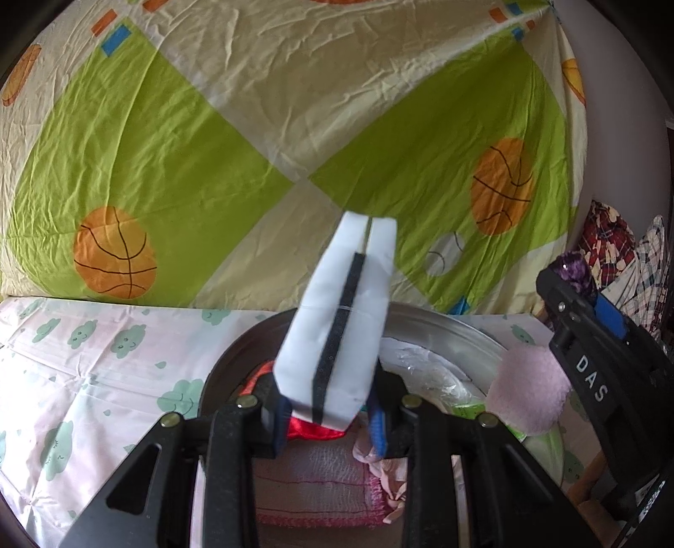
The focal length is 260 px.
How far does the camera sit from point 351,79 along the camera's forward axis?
20.6 cm

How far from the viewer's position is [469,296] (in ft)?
1.27

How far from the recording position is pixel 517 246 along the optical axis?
0.35m

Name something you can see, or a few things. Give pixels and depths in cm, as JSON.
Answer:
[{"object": "white sponge", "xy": [341, 321], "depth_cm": 7.8}, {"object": "round metal basin", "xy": [442, 327], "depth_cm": 25.3}]

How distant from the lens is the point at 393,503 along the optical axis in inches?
4.50

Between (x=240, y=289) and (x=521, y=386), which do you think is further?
(x=240, y=289)

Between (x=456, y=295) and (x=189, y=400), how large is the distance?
0.39 m

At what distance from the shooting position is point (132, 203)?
0.22 meters

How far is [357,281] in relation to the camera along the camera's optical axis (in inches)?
3.46

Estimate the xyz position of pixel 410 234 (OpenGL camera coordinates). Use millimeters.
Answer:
(108, 72, -327)

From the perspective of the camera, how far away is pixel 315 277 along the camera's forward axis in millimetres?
90

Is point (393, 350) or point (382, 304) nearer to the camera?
point (382, 304)

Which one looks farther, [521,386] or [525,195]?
[525,195]

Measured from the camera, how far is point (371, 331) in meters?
0.08

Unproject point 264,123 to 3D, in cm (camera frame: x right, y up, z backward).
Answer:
(-6.5, 16.6, -21.5)

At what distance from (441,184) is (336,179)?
143mm

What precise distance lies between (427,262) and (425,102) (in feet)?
0.71

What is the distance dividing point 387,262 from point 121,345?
0.32 metres
